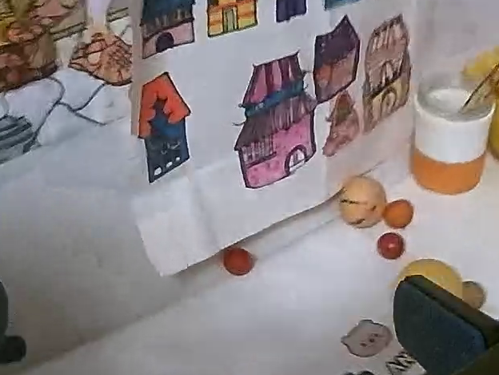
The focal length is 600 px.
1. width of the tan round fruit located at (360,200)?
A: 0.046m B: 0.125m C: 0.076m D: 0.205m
A
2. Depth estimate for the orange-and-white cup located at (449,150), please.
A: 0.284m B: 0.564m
B
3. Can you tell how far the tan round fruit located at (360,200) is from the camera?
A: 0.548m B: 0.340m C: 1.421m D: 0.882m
A
